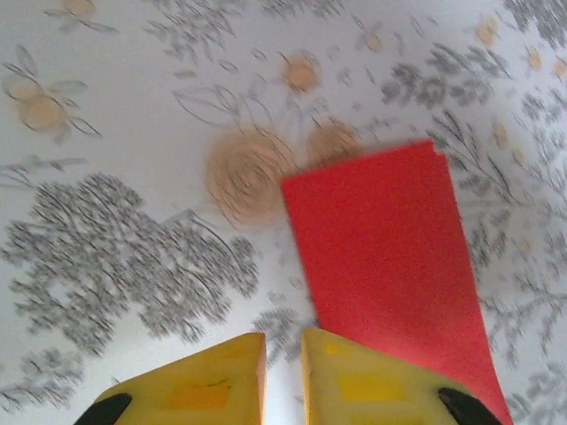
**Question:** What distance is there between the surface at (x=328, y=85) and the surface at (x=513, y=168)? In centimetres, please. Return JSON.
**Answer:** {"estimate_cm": 13.4}

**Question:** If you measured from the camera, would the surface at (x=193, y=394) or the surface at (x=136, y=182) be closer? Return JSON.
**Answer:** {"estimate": "surface at (x=193, y=394)"}

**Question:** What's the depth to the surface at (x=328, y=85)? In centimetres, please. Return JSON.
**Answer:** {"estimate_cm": 18.0}

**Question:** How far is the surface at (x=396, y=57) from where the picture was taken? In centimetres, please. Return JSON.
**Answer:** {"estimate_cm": 20.1}

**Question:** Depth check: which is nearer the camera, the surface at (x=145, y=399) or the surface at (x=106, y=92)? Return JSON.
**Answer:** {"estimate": "surface at (x=145, y=399)"}

